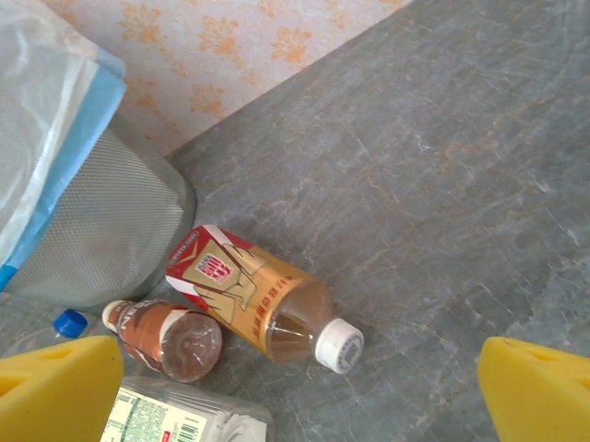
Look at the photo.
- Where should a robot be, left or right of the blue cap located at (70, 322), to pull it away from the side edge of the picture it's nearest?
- Right.
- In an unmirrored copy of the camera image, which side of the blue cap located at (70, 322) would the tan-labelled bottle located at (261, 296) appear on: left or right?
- Right.
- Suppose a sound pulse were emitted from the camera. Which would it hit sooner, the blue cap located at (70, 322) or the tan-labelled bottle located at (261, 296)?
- The tan-labelled bottle.
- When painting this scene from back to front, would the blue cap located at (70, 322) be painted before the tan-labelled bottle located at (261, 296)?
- Yes.
